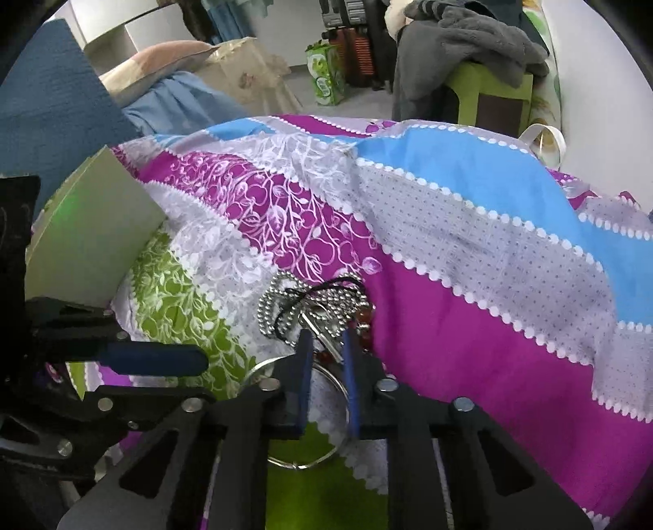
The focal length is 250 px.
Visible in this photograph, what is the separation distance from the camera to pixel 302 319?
14.0cm

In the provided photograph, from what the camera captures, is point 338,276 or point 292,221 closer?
point 338,276

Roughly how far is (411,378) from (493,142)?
0.563 feet

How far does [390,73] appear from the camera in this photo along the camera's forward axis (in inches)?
40.45

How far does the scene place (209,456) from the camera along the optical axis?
0.055m

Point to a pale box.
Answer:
[94, 241]

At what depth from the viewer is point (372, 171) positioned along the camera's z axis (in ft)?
0.554

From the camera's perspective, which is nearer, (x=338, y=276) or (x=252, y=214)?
(x=338, y=276)

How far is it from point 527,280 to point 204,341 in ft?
0.656

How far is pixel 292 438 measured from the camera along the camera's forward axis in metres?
0.065

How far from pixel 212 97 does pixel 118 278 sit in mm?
470

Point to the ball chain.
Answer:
[282, 310]

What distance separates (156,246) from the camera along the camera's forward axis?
0.682 feet

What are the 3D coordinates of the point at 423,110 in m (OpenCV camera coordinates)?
(0.239, -0.390, 0.477)

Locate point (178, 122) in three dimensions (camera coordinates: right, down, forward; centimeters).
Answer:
(-32.1, -33.0, 41.2)

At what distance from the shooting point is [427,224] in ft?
0.482

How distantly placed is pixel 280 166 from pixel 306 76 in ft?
6.699

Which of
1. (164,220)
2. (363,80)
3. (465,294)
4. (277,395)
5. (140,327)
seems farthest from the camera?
(363,80)

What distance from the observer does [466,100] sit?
34.5 cm
